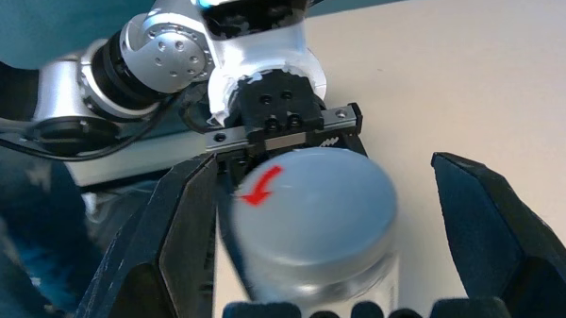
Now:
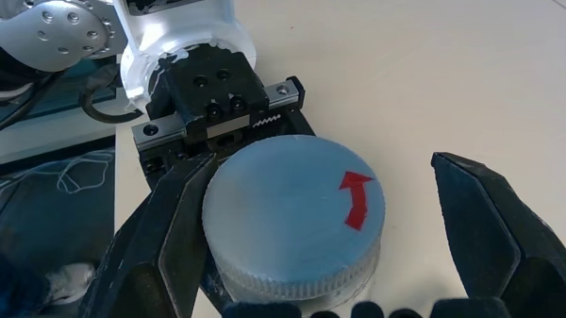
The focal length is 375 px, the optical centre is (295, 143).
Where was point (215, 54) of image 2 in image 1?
[284, 78]
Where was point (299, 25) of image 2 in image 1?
[376, 65]
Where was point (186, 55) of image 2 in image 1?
[260, 77]
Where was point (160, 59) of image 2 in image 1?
[239, 81]
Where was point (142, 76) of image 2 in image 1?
[224, 95]
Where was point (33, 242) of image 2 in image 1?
hidden
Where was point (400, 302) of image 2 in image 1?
out of view
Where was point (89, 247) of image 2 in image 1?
hidden
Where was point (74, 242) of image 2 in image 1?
hidden
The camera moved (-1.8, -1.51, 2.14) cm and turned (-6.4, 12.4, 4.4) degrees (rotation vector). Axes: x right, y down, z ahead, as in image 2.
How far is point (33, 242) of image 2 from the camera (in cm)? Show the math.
Same point in image 1: hidden, so can't triangulate
Estimated depth ≈ 103.1 cm
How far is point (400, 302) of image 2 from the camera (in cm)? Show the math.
Same point in image 1: out of view, so can't triangulate
Estimated depth ≈ 27.6 cm
